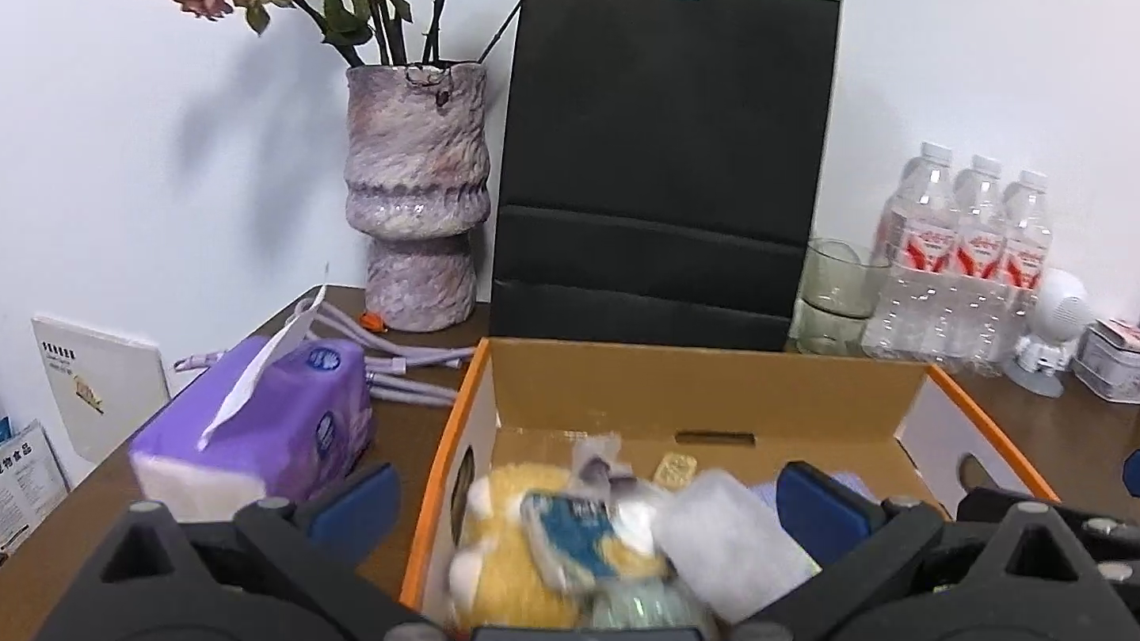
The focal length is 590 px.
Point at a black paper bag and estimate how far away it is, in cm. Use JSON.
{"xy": [664, 142], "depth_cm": 44.7}
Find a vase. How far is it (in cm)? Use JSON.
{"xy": [417, 167], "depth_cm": 46.0}
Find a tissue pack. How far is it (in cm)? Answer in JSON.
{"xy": [303, 425], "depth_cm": 28.5}
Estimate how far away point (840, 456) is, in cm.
40.4
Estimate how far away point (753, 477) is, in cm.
38.1
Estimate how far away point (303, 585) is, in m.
0.067
